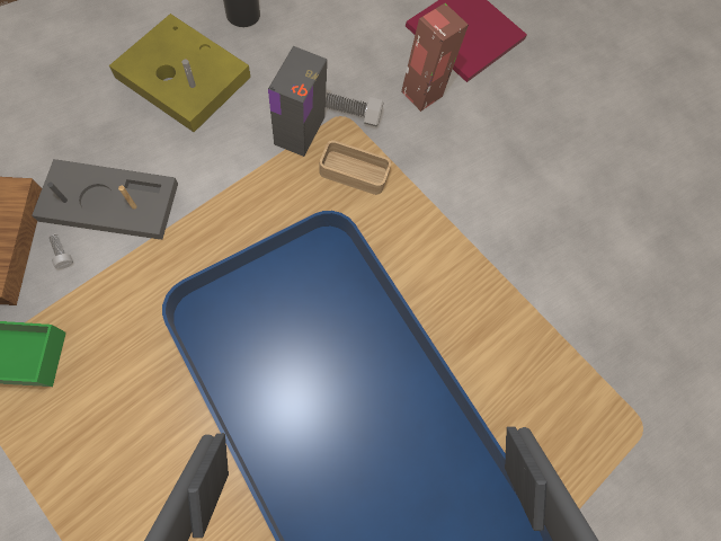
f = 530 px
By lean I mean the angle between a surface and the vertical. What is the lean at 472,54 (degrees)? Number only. 90
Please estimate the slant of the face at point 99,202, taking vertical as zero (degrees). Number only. 89
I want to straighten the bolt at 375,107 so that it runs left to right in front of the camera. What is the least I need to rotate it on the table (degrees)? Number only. 13
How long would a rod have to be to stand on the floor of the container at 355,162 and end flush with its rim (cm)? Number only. 1.6
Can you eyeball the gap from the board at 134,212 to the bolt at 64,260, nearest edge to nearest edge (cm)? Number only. 1.2
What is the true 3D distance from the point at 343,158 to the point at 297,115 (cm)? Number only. 7.5
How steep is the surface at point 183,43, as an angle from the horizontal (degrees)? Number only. 0
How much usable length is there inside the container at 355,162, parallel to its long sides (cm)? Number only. 6.1
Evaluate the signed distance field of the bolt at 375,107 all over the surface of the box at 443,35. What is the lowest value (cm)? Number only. 3.3
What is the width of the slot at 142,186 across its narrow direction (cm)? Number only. 0.9
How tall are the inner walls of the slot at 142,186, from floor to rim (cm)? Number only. 0.7
